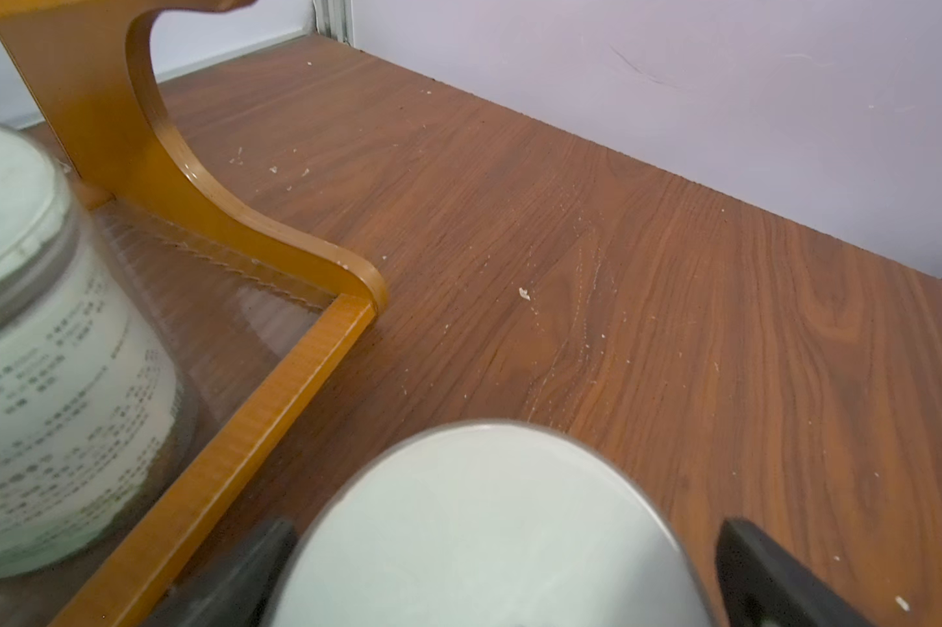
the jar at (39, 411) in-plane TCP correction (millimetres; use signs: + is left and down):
(+114, -13)
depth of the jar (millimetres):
107
